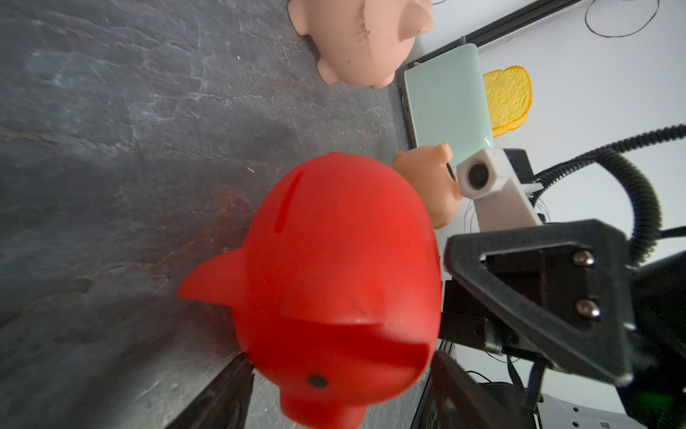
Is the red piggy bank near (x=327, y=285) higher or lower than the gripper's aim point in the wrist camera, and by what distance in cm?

up by 3.8

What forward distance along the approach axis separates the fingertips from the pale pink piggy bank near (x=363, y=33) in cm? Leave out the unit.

18.5

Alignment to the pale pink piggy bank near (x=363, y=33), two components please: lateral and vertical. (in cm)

right by 1.9; up by 12.6

